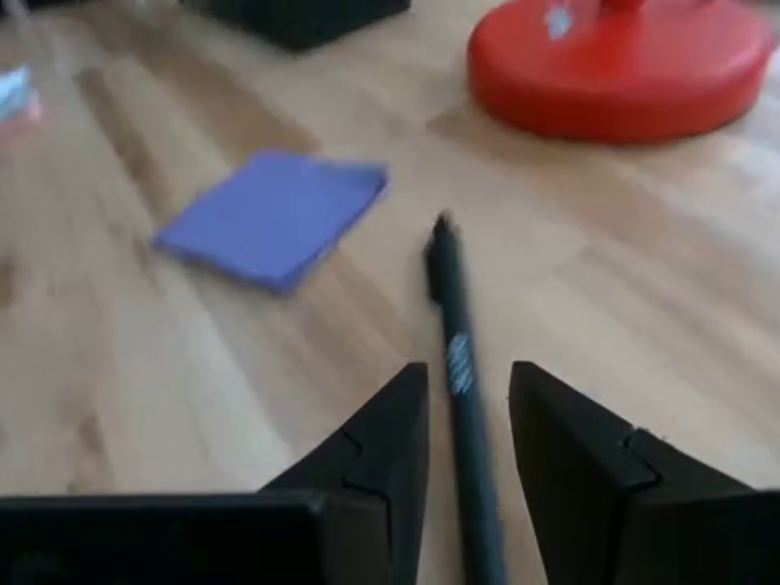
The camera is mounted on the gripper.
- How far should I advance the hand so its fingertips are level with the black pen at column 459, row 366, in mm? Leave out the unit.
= 42
